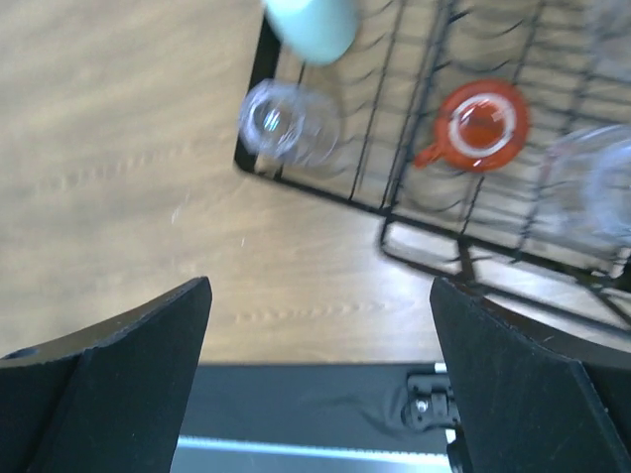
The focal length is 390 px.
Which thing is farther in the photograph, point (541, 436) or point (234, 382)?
point (234, 382)

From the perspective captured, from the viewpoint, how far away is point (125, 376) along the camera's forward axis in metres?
0.085

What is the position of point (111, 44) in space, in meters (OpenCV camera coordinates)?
(-0.282, -0.267, 0.536)

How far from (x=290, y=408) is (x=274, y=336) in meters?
0.098

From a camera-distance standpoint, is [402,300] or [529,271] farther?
[402,300]

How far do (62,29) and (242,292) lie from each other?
0.462 meters

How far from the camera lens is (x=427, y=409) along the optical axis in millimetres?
461

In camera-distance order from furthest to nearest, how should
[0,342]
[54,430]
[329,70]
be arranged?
[0,342], [329,70], [54,430]

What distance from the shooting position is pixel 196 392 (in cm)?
55.7

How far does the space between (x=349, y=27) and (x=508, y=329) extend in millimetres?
345

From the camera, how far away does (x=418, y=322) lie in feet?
1.477

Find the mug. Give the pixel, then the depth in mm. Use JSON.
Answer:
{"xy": [479, 127], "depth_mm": 328}

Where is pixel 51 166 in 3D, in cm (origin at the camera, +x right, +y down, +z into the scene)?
(-40.8, -10.9, 59.7)

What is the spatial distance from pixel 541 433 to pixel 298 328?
1.420 feet

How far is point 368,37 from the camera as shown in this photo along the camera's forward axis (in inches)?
16.55

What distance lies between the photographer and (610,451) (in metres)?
0.061

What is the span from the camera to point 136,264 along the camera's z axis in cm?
56.7

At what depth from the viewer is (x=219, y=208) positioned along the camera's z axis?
514 mm
